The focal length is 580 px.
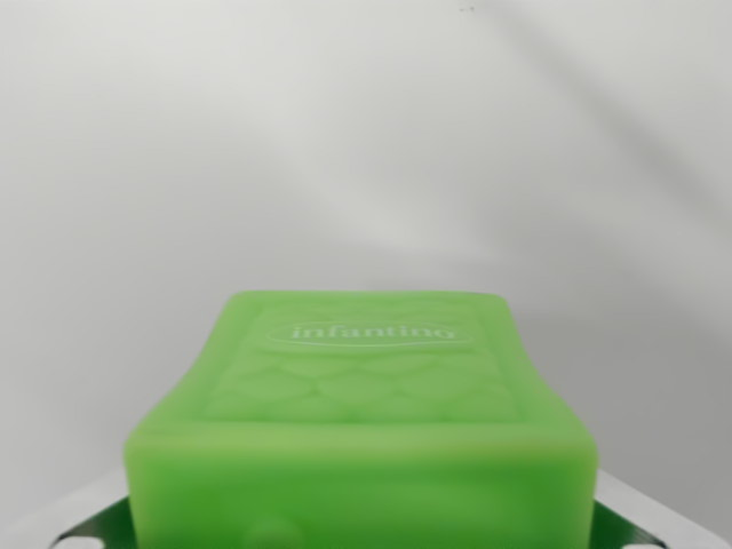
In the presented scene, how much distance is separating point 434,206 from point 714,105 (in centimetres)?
7.7

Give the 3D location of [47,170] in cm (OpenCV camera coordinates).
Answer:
(-8.8, -2.8, 15.7)

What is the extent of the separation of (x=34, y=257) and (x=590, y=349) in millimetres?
162

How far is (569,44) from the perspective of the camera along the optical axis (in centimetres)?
14.9

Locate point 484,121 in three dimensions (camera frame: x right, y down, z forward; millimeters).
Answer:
(29, -41, 154)

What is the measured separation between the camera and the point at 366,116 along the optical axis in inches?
6.04

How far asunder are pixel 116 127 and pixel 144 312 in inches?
2.05

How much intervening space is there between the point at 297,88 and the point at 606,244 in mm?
95

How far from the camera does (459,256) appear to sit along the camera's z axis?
0.164 metres

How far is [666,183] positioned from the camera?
0.159m

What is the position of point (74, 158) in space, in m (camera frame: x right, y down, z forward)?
(-0.080, -0.032, 0.156)

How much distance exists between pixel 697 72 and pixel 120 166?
154 mm

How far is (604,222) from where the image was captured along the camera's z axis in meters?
0.162

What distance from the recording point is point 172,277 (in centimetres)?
16.6

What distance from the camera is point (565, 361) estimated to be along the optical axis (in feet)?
0.570

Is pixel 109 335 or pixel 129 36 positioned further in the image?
pixel 109 335

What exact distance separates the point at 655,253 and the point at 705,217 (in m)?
0.016

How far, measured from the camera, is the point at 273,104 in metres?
0.152

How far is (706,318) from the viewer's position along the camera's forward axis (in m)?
0.170
